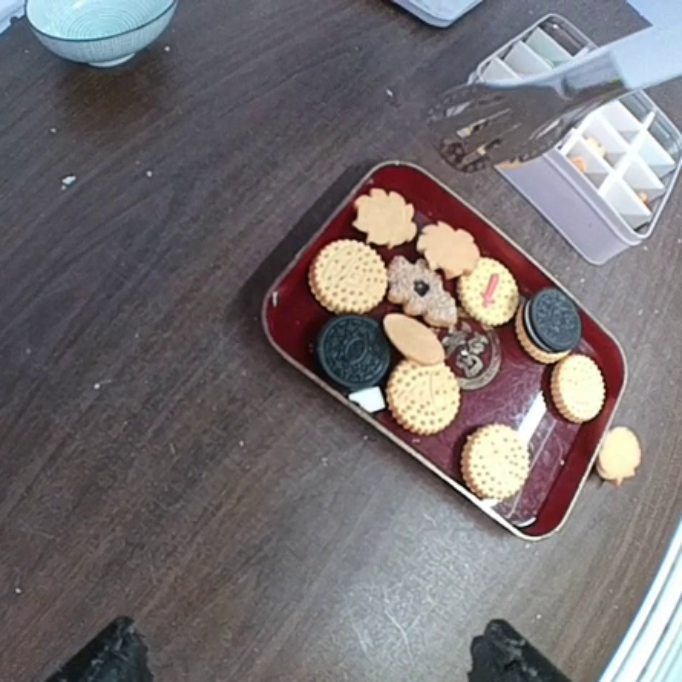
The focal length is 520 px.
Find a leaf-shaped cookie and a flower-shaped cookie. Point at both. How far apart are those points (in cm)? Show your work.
Leaf-shaped cookie: pixel (449, 249), depth ≈ 32.3 cm
Flower-shaped cookie: pixel (419, 291), depth ≈ 32.1 cm
Difference across the image ≈ 3.7 cm
Depth difference = 32.3 − 32.1 = 0.2 cm
Distance = √(difference across the image² + depth difference²) = √(3.7² + 0.2²) = 3.7 cm
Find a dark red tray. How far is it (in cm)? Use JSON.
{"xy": [503, 383], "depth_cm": 33.0}
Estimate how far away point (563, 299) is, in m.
0.32
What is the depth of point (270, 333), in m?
0.29
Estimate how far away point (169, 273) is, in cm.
30.4
